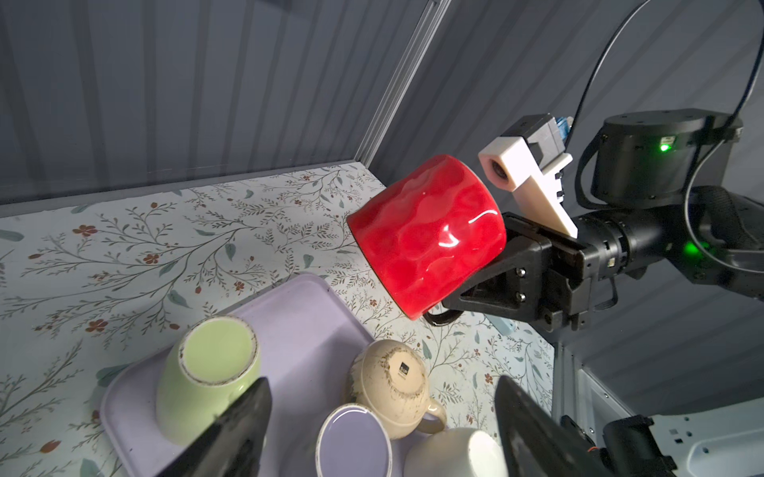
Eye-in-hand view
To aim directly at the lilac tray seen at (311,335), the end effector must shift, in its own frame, down.
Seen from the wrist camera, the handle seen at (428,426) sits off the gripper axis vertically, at 10in down.
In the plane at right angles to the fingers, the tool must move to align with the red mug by 1in to the right and 1in up.
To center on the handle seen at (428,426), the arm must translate right.
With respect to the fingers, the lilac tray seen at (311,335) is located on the left.
